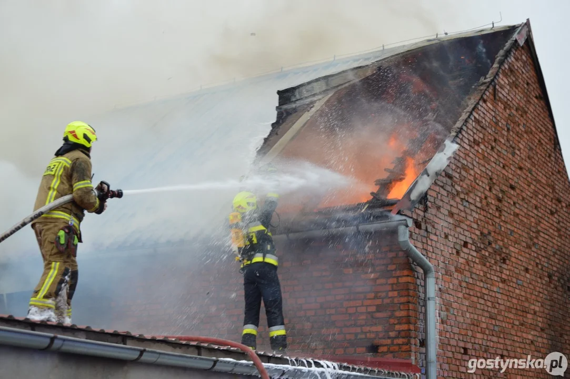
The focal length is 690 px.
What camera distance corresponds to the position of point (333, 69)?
13.6m

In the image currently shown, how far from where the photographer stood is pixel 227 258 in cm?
920

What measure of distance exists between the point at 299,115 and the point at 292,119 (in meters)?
0.15

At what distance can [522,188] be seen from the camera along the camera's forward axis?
10773mm

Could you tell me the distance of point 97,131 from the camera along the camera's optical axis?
15.2m

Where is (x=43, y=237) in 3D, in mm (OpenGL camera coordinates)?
(-1950, -384, -5566)

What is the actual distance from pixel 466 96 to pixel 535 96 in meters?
2.22

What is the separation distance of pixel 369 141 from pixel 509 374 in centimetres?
373

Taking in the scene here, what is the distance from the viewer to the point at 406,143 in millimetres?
9375

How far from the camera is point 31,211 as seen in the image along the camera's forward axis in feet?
39.0

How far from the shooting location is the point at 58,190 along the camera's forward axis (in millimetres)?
5688

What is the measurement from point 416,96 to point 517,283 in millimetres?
3201

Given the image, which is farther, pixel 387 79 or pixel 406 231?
pixel 387 79

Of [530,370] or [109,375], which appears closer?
[109,375]

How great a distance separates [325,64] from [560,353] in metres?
7.19

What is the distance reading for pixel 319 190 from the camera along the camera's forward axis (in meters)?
8.80

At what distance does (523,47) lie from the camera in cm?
1134

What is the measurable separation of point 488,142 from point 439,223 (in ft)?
6.50

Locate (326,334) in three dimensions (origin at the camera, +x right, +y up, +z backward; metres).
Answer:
(0.49, -1.70, -8.10)

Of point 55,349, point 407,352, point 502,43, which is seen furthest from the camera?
point 502,43

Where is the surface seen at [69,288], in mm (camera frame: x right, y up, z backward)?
(-1747, -801, -5598)

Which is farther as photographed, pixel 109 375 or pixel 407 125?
pixel 407 125

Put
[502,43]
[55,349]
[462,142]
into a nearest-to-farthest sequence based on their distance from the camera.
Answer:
1. [55,349]
2. [462,142]
3. [502,43]
